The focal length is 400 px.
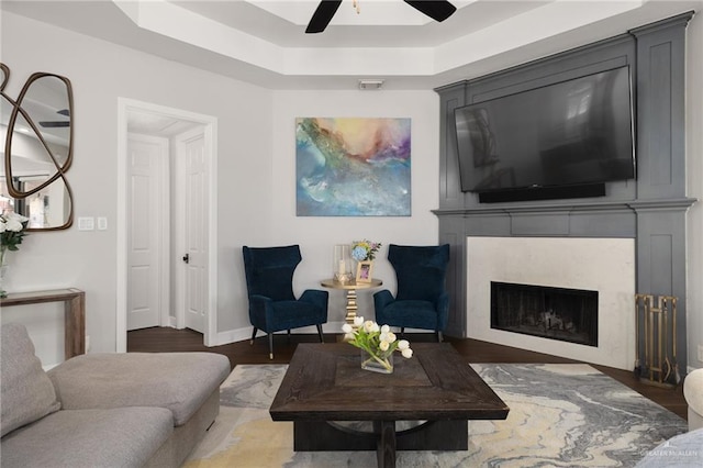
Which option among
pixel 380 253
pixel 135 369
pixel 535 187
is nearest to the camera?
pixel 135 369

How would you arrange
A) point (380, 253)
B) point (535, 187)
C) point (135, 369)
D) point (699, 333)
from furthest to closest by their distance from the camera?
1. point (380, 253)
2. point (535, 187)
3. point (699, 333)
4. point (135, 369)

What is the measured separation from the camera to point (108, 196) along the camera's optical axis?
11.4 ft

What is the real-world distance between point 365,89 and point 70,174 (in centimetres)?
305

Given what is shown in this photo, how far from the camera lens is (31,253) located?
311 cm

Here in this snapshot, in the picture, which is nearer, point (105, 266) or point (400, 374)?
point (400, 374)

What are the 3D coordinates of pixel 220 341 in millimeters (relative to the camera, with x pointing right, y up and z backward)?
(-1401, -1143, -4262)

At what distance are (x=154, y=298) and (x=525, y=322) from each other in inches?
175

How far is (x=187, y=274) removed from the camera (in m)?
5.01

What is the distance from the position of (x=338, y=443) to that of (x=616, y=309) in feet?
9.42

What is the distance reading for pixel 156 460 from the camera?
167 cm

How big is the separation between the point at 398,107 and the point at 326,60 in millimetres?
1011

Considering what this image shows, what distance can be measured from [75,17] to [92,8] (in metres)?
0.24

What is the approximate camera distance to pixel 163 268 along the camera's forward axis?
5.14 metres

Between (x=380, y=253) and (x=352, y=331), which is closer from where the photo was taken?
(x=352, y=331)

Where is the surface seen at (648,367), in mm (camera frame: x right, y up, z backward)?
(2398, -1077, -3223)

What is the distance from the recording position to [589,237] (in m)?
3.71

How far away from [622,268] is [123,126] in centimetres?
460

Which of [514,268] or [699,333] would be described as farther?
[514,268]

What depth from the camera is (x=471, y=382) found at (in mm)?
2008

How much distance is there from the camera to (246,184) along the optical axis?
14.8 ft

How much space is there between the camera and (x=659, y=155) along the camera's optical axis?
3.30 metres

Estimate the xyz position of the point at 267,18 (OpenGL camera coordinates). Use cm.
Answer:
(-77, 198, -367)
